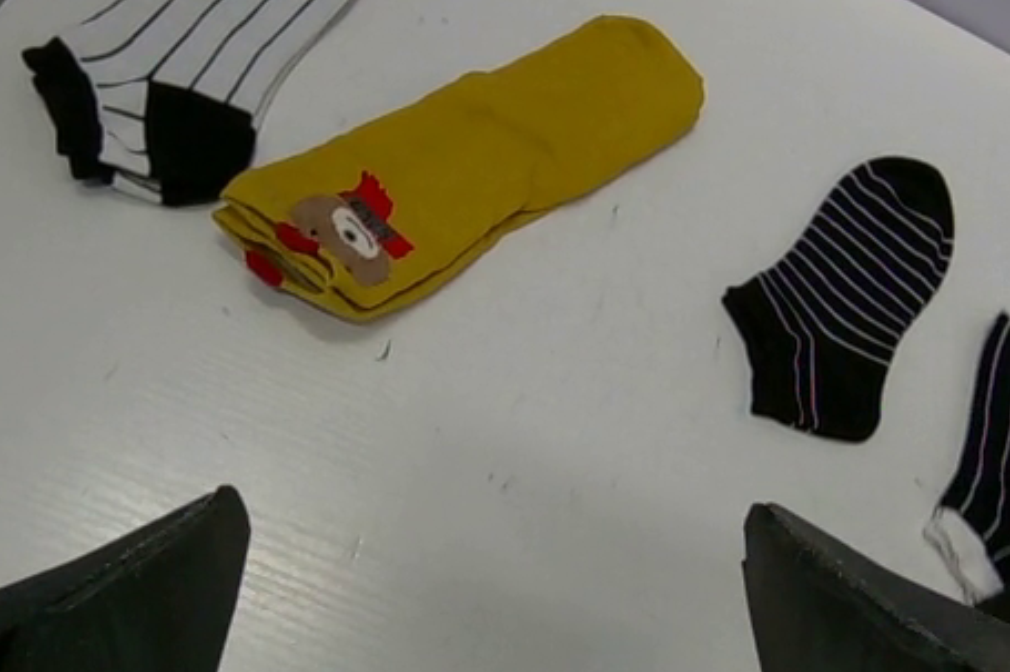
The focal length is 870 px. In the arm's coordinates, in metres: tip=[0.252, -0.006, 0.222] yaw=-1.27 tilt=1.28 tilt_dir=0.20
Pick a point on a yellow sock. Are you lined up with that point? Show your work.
Yellow sock: pixel (369, 220)
Where the gripper would land, going straight down: (348, 656)
Error right in the image ≈ -0.009 m, ignoring height (the point only appears right of the landing spot because of the viewpoint)
Error up in the image ≈ 0.190 m
Image right, in the arm's axes = (cos(yaw), sin(yaw)) = (cos(-1.27), sin(-1.27)) = (0.296, -0.955)
Image up, in the arm's axes = (-sin(yaw), cos(yaw)) = (0.955, 0.296)
Move = error right · image right + error up · image up = -0.009 · (0.296, -0.955) + 0.190 · (0.955, 0.296) = (0.179, 0.065) m
New position = tip + move = (0.252, -0.006) + (0.179, 0.065) = (0.431, 0.059) m
Length of the move = √(0.179² + 0.065²) = 0.190 m
Lined up (within 0.02 m)? 0.190 ≥ 0.02, so no
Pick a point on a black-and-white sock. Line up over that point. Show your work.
Black-and-white sock: pixel (824, 320)
Where the gripper would land, going straight down: (348, 656)
Error right in the image ≈ 0.230 m
Error up in the image ≈ 0.180 m
Image right, in the arm's axes = (cos(yaw), sin(yaw)) = (cos(-1.27), sin(-1.27)) = (0.296, -0.955)
Image up, in the arm's axes = (-sin(yaw), cos(yaw)) = (0.955, 0.296)
Move = error right · image right + error up · image up = 0.230 · (0.296, -0.955) + 0.180 · (0.955, 0.296) = (0.240, -0.166) m
New position = tip + move = (0.252, -0.006) + (0.240, -0.166) = (0.492, -0.172) m
Length of the move = √(0.240² + (-0.166)²) = 0.292 m
Lined up before the move (within 0.02 m)? 0.292 ≥ 0.02, so no
